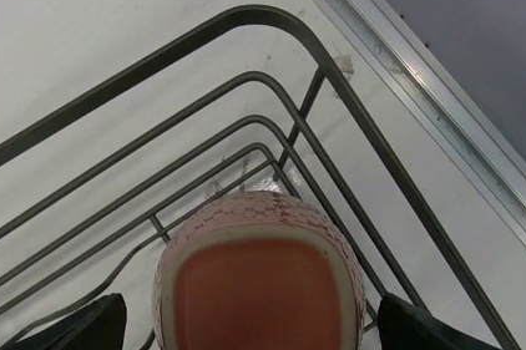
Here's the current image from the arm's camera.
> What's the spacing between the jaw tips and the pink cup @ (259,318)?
2.3 cm
